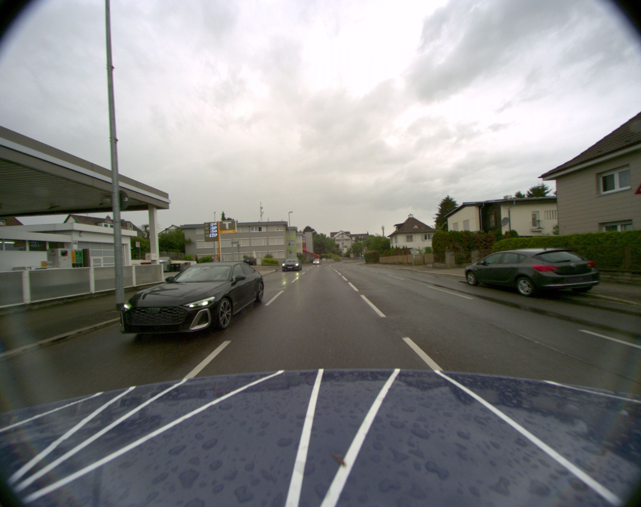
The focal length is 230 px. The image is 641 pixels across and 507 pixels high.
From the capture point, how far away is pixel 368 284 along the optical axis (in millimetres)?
12215

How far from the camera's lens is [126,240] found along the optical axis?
71.0 feet

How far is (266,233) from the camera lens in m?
53.4

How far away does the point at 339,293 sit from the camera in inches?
382

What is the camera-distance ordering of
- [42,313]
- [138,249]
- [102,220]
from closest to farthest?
[42,313] → [138,249] → [102,220]

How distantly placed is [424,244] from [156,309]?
49.7 metres

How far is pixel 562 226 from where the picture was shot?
49.0 ft

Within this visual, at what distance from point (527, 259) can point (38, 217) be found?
2349 cm

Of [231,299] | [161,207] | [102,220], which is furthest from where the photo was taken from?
[102,220]

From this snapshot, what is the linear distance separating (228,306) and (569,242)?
44.9 feet

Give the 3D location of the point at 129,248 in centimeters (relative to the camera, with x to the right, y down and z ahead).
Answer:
(-1850, -46, 2192)

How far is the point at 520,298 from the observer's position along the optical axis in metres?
7.39

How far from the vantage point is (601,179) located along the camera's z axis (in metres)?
12.9

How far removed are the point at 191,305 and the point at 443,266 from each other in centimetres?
1937

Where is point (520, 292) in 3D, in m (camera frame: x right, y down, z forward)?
(6.52, 1.30, 7.34)

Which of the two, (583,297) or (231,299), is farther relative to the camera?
(583,297)

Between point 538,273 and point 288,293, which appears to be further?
point 288,293

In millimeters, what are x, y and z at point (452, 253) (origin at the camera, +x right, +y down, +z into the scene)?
(10412, 48, 17755)

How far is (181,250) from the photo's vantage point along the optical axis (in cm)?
5079

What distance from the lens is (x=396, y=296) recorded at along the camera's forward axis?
8660 millimetres

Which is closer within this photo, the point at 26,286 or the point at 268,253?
the point at 26,286

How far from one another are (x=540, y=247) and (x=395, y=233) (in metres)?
37.8

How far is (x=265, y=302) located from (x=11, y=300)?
7.04 meters
